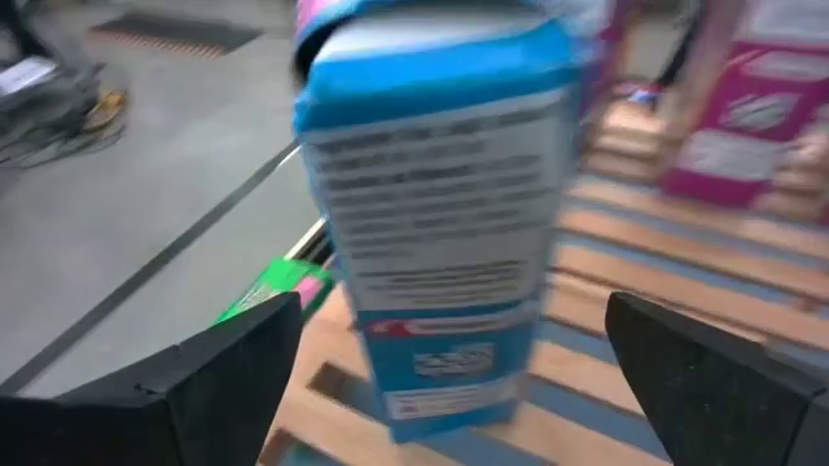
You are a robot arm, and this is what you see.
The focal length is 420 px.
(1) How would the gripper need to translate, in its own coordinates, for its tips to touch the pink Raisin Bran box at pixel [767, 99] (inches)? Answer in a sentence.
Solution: Move 5.0 inches to the right, 2.0 inches up and 3.0 inches forward.
